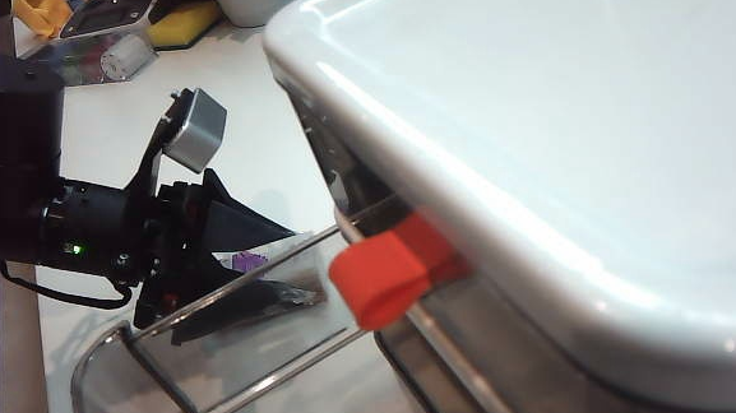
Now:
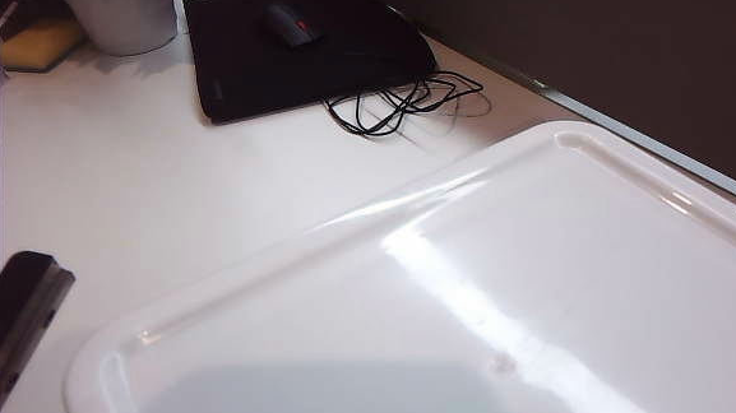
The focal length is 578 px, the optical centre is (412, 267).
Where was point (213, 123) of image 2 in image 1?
hidden
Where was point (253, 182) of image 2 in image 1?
hidden
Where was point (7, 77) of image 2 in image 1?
[156, 55]
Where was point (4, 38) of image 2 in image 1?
[152, 22]
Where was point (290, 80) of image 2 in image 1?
hidden
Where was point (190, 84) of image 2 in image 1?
hidden
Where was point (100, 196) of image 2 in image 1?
[247, 136]
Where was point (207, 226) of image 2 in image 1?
hidden
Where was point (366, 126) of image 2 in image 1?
hidden
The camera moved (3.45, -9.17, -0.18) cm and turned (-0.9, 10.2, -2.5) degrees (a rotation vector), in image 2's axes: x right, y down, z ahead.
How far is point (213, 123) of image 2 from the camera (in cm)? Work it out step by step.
Same point in image 1: hidden, so can't triangulate
Estimated depth ≈ 67.3 cm
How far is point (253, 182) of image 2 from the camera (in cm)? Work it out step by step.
Same point in image 1: hidden, so can't triangulate
Estimated depth ≈ 58.9 cm
